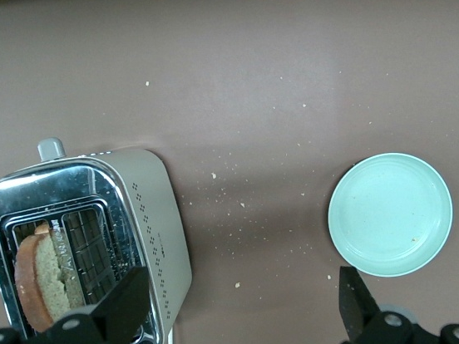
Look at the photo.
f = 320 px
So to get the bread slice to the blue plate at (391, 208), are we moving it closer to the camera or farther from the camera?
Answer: farther
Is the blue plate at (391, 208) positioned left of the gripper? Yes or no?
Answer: no
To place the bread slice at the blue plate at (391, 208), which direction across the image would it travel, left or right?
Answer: right
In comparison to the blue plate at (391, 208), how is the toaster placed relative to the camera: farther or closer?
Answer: closer
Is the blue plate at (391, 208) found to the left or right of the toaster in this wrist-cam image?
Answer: right
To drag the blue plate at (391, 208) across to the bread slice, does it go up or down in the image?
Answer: down
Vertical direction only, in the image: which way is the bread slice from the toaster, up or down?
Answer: down
